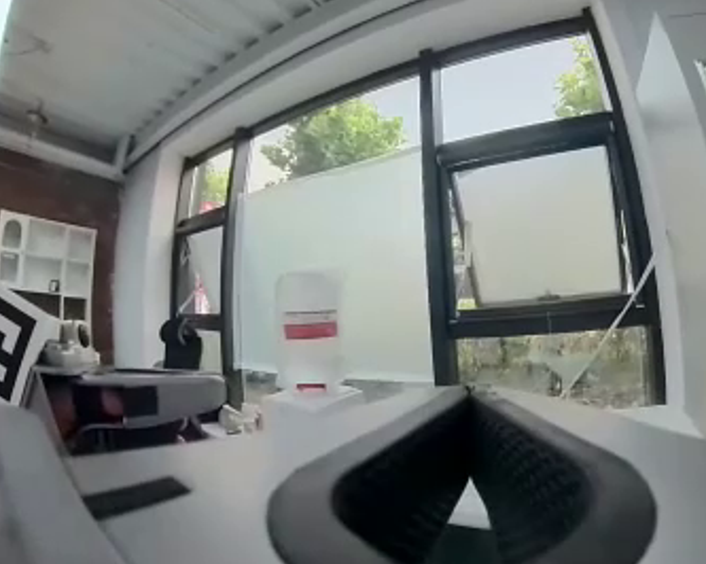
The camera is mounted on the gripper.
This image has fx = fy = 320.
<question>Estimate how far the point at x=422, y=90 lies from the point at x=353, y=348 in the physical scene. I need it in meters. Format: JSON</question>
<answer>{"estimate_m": 1.51}</answer>
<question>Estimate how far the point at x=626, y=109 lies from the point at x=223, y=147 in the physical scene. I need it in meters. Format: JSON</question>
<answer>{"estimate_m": 3.06}</answer>
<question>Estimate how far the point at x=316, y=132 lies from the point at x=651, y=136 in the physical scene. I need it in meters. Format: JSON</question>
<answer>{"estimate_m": 2.02}</answer>
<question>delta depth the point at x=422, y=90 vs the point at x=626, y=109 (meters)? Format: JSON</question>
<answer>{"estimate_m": 0.72}</answer>
